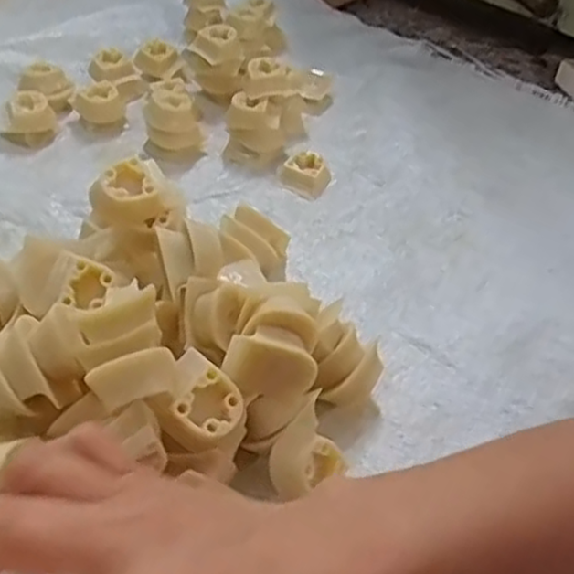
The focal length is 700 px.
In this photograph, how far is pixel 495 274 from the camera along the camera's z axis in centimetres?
50.7

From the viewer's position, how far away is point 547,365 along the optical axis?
1.493ft

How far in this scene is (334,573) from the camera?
0.224 meters

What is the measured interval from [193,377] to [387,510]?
0.408 feet

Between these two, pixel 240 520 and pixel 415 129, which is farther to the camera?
pixel 415 129

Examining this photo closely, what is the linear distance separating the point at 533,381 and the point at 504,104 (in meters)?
0.354

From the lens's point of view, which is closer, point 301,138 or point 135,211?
point 135,211

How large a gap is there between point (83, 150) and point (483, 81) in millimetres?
416

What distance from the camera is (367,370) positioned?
0.409 m

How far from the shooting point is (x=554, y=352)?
46.0 cm

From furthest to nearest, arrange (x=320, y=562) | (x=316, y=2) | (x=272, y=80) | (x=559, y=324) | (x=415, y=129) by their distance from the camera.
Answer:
(x=316, y=2), (x=415, y=129), (x=272, y=80), (x=559, y=324), (x=320, y=562)

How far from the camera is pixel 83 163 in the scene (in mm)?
573

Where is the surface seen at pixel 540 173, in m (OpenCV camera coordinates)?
(0.222, -0.100, 0.608)

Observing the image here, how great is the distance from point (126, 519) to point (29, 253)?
0.721 feet

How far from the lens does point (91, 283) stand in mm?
384

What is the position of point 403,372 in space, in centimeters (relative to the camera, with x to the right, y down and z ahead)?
(7.3, 5.3, 44.2)

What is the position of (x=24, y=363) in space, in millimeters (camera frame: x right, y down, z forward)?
(-119, 35, 318)

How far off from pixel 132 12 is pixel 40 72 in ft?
0.539

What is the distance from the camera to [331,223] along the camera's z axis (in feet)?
1.778

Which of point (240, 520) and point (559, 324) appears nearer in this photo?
point (240, 520)

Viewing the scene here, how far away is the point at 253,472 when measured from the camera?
397 millimetres

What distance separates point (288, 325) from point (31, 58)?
439mm

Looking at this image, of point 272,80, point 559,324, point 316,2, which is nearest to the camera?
point 559,324
